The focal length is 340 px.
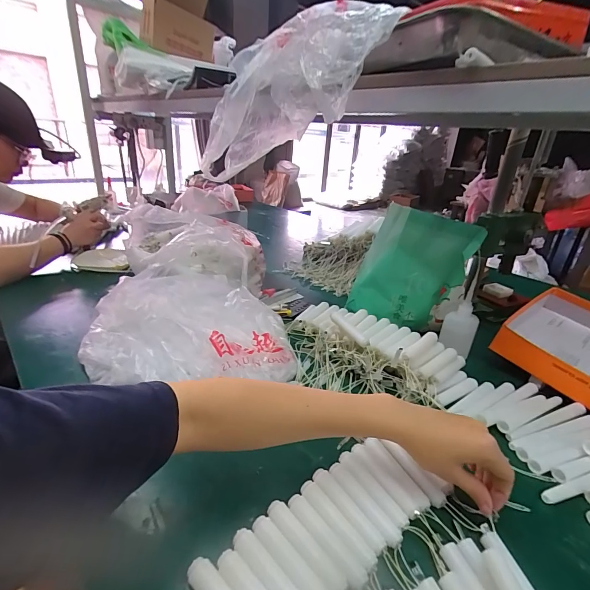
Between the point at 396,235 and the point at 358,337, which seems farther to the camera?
the point at 396,235

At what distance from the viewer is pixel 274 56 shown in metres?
0.539

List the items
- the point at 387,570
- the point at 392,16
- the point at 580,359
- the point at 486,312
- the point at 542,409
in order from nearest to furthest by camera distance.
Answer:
the point at 387,570 → the point at 392,16 → the point at 542,409 → the point at 580,359 → the point at 486,312

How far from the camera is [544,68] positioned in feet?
0.990

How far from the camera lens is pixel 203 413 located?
0.300 m

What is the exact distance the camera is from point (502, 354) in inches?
22.07

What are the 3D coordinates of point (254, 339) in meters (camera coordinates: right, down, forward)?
(-0.065, 0.072, 0.535)

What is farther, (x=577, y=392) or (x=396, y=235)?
(x=396, y=235)

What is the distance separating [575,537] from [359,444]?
0.219 metres

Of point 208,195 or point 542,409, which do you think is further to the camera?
point 208,195

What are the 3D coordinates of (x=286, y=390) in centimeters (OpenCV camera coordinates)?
(-0.9, 9.4, 32.8)

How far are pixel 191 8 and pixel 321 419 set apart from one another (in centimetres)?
105.9

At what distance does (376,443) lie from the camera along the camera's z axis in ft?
1.333

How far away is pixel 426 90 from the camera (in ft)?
1.334

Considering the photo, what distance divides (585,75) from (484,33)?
0.110m

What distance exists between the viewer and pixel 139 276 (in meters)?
0.567

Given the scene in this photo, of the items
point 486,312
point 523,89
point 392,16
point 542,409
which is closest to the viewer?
point 523,89

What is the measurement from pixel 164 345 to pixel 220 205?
2.246 feet

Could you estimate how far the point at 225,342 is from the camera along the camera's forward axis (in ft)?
1.660

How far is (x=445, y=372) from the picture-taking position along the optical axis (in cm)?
52.2

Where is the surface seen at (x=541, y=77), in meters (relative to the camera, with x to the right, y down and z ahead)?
(0.222, -0.197, 0.307)

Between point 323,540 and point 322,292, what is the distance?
600 mm

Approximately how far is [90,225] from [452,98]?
94.8cm
